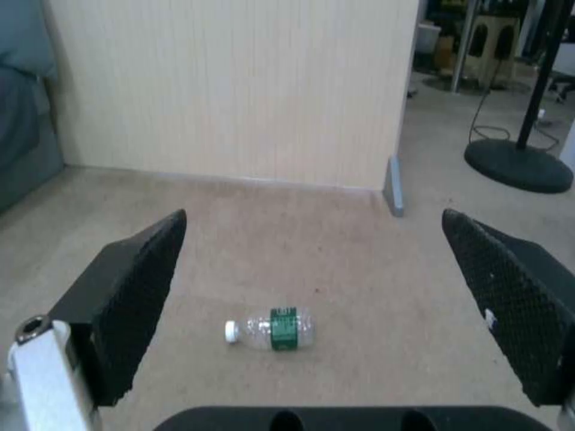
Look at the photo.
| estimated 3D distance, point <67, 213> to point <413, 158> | 133.9 cm. |
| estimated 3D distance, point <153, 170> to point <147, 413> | 80.0 cm. |
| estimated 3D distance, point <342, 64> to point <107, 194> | 82.6 cm. |
